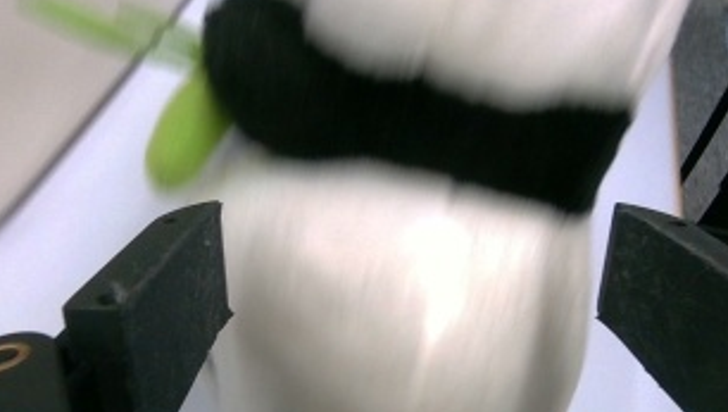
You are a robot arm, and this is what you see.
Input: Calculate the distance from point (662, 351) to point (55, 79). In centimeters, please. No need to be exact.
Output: Estimated: 26 centimeters.
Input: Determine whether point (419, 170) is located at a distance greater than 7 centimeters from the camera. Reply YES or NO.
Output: YES
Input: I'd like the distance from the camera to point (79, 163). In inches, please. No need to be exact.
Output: Point (79, 163) sits about 10 inches away.
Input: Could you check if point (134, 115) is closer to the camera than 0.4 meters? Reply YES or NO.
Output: YES
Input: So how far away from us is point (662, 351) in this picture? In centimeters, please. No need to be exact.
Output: That's 9 centimeters.
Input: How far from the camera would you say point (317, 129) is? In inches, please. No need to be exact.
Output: 6 inches or so.
